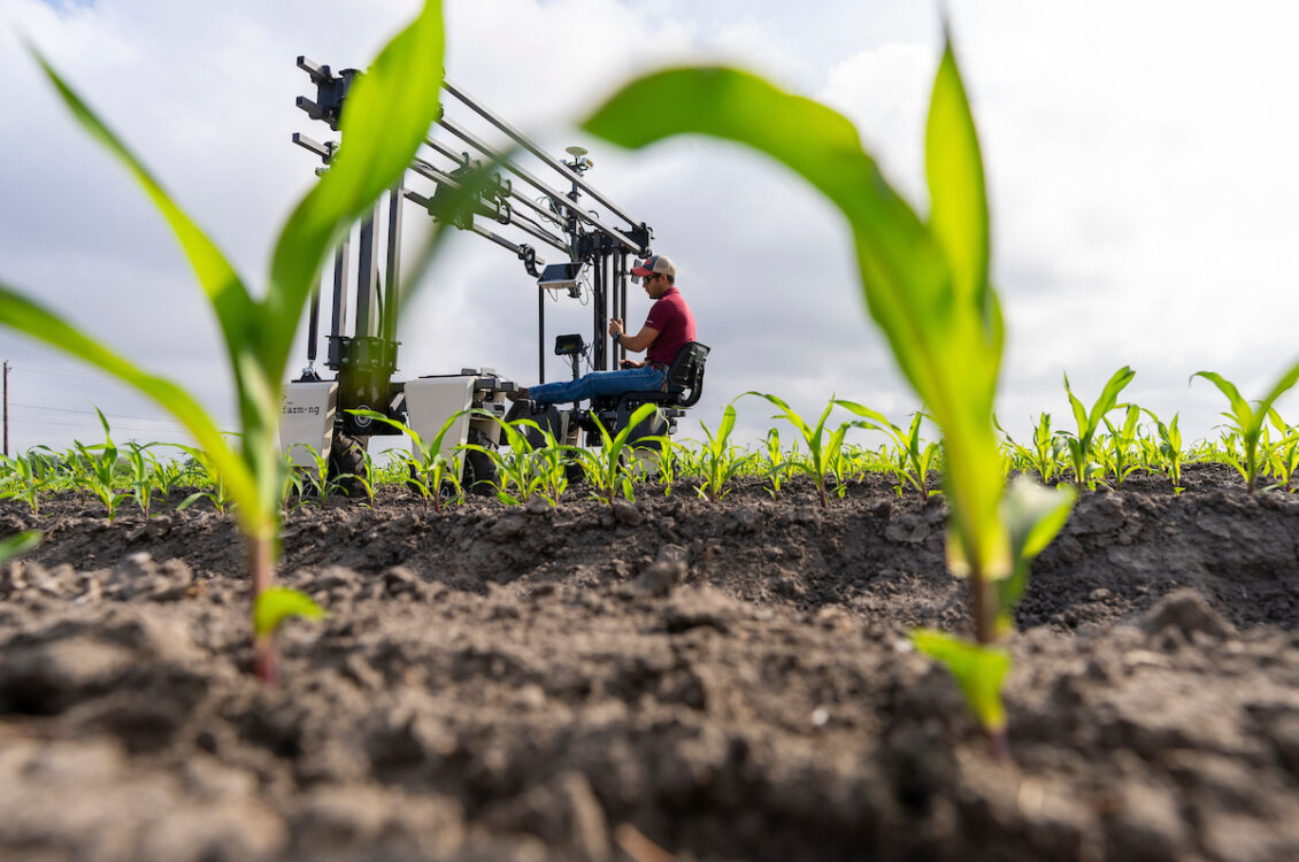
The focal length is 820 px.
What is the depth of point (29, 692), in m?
0.699
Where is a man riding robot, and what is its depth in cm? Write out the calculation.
Pixel: (650, 338)
Edges: (537, 403), (682, 297)
Span in the image = √((682 − 537)² + (403 − 297)²) = 180 px
True span ≈ 90.5 cm
Distance = focal length × true span ÷ span in the image = 820 × 90.5 ÷ 180 = 412.3 cm
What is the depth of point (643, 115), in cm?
54.7
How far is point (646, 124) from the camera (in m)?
0.551
